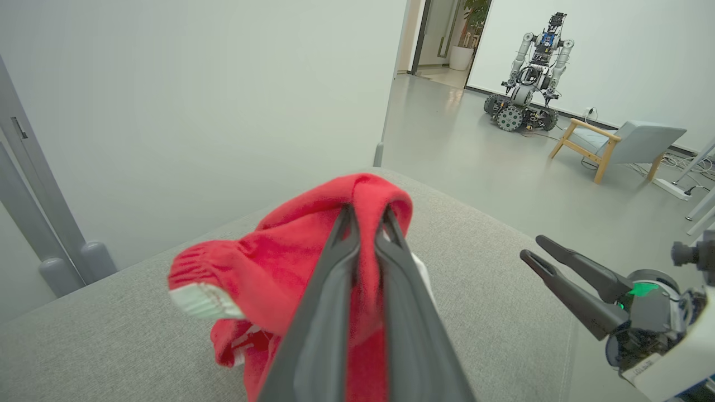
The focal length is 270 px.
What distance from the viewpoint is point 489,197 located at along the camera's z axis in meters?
1.57

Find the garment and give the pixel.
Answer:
(268,268)

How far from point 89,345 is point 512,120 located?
9.510 feet

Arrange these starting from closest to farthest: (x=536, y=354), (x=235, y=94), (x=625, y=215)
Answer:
1. (x=536, y=354)
2. (x=235, y=94)
3. (x=625, y=215)

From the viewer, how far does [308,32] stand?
2.238 ft

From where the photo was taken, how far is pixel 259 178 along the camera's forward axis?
2.524ft

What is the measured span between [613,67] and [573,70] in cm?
34.6

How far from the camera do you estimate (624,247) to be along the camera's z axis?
4.229 ft

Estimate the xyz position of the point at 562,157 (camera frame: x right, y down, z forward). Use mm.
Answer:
(1692, -278, 2205)

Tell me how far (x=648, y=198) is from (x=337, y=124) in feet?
7.45

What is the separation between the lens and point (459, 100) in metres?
3.31

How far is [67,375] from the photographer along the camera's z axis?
0.23 metres

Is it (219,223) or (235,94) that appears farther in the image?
(219,223)

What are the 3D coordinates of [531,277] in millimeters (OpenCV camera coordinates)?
(284, 139, 436)

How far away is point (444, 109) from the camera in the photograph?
2.96 metres

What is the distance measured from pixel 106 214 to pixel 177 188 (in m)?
0.14

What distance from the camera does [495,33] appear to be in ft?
11.12

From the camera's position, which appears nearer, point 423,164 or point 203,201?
point 203,201

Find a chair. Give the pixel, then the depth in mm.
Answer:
(620, 146), 1745 mm
